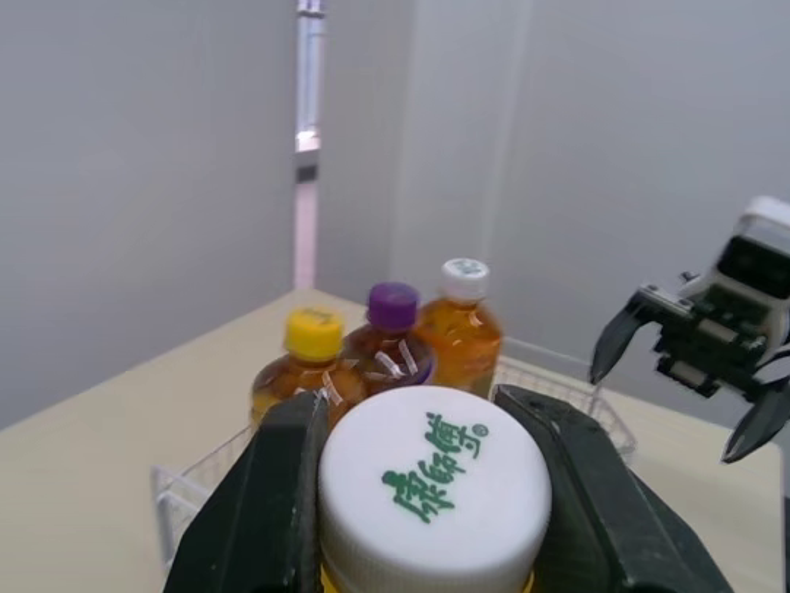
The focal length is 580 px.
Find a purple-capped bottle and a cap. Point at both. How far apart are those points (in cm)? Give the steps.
Purple-capped bottle: pixel (393, 358), depth ≈ 33.7 cm
Cap: pixel (435, 507), depth ≈ 7.3 cm
Difference in the image plane ≈ 1.8 cm
Depth difference = 33.7 − 7.3 = 26.4 cm
Total distance = √(difference in the image plane² + depth difference²) = √(1.8² + 26.4²) = 26.5 cm
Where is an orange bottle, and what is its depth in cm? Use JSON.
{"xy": [457, 326], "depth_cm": 37.3}
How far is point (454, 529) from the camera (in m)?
0.070
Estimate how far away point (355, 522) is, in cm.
7.2
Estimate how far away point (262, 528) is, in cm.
6.2
